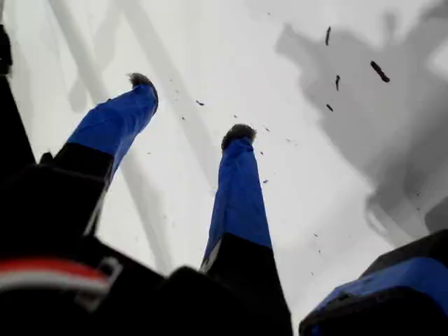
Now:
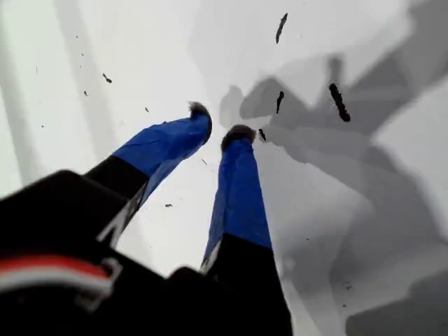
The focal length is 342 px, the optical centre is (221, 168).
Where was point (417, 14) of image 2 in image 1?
out of view
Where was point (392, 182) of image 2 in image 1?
out of view
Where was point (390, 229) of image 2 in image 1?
out of view
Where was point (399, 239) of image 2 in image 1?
out of view
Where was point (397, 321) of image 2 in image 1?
out of view
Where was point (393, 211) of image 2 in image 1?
out of view
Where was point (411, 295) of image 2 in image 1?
out of view
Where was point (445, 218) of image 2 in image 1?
out of view
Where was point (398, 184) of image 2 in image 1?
out of view
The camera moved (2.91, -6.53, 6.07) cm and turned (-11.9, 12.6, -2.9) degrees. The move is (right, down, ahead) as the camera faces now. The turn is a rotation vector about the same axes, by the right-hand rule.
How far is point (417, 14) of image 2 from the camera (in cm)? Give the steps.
Same point in image 1: out of view, so can't triangulate
Estimated depth ≈ 13.4 cm
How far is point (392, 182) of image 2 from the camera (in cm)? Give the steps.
Same point in image 1: out of view, so can't triangulate
Estimated depth ≈ 15.6 cm
